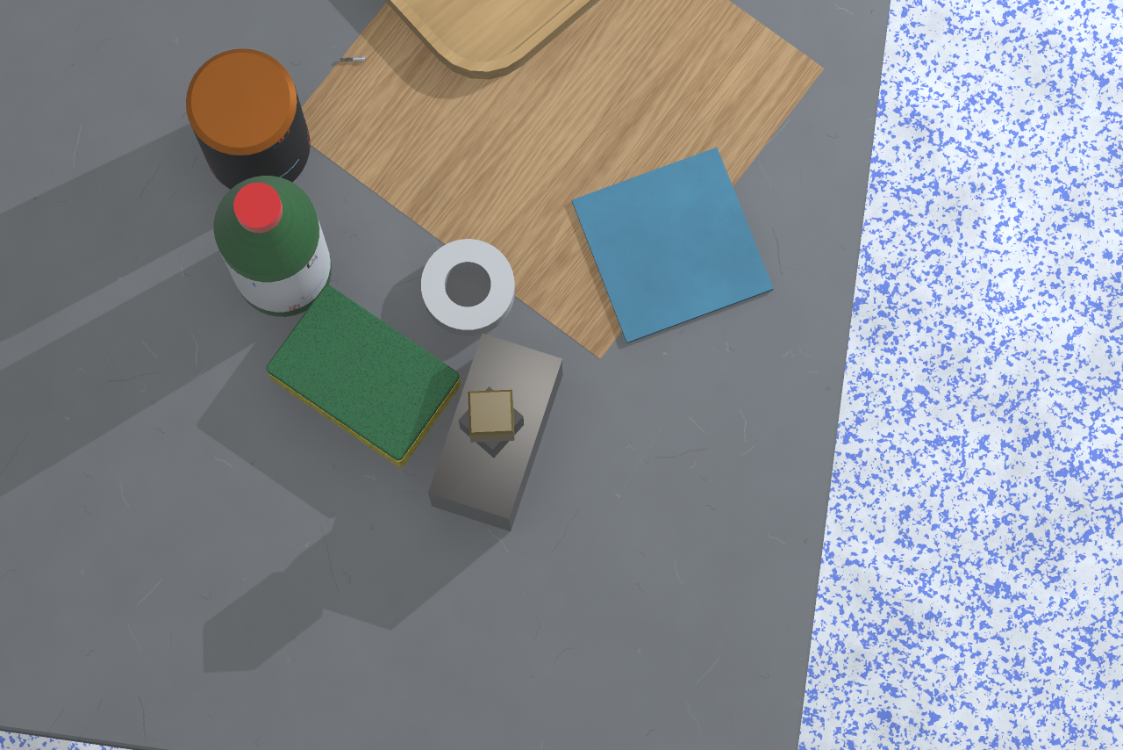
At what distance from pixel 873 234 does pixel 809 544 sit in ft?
2.626

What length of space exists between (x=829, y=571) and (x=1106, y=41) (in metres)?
0.580

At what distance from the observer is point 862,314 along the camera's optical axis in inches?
105.89

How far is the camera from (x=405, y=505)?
6.434ft

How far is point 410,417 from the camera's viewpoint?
6.369 feet

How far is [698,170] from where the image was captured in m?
2.005

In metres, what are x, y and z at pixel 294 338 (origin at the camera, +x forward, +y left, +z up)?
(1.953, 0.182, 0.025)

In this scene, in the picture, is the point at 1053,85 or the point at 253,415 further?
the point at 1053,85

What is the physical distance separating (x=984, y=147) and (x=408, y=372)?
0.950m

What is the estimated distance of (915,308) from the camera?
8.828 feet

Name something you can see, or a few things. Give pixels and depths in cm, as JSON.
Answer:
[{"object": "can", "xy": [247, 118], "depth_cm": 190.3}, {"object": "bottle", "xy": [273, 245], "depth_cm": 185.5}]

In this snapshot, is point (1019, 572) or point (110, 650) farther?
point (1019, 572)

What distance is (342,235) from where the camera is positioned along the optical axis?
2000mm

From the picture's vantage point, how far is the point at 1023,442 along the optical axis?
2.664 metres

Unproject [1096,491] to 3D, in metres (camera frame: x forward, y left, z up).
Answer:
(2.655, -0.495, -0.108)

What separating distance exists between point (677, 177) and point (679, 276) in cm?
7.1

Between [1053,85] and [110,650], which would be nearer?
[110,650]

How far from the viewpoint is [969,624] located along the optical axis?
2630mm
